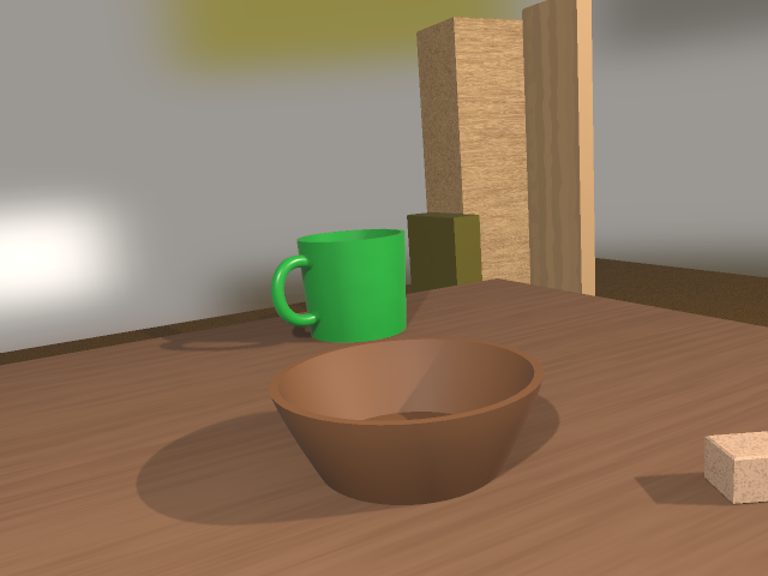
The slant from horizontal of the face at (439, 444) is 67°.
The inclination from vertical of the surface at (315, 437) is 22°.
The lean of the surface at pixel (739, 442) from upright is 90°.
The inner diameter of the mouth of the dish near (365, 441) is 11.6 cm.
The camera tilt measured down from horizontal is 10°.
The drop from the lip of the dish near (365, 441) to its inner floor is 3.5 cm.
